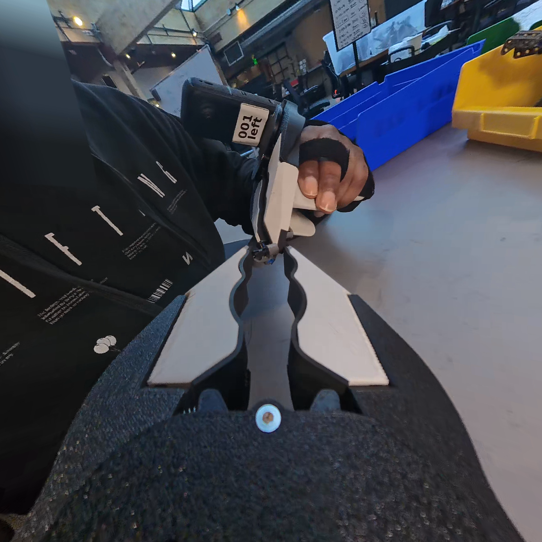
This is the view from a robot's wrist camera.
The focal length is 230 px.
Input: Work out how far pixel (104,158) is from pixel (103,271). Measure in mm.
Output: That's roughly 127mm.
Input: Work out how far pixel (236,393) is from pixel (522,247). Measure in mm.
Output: That's roughly 272mm.
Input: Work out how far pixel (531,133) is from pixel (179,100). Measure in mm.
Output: That's roughly 3212mm.
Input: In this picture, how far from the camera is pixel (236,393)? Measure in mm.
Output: Depth: 195mm.
